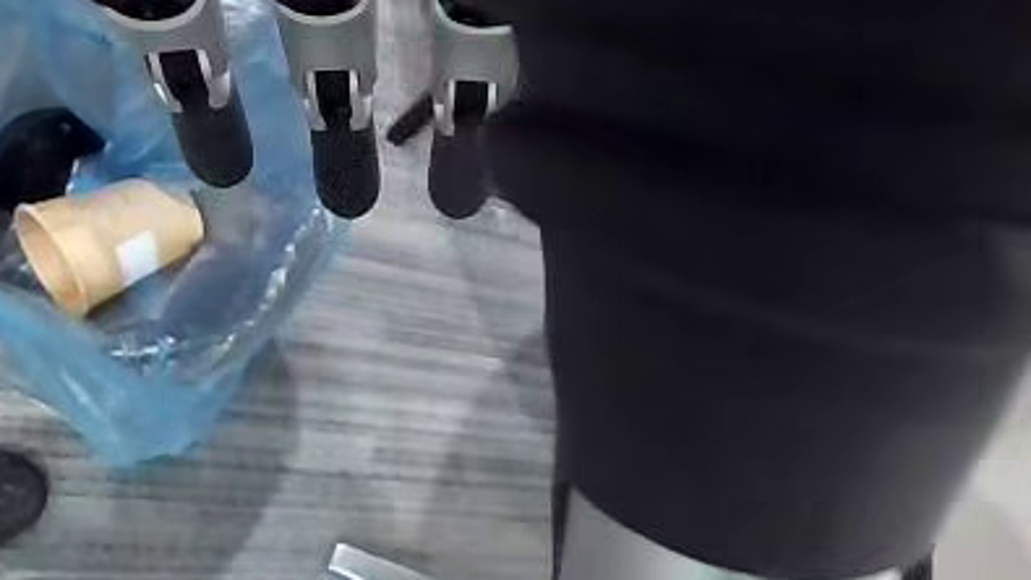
To grasp the paper cup at (x=108, y=244), the gripper must open about 0.065 m.
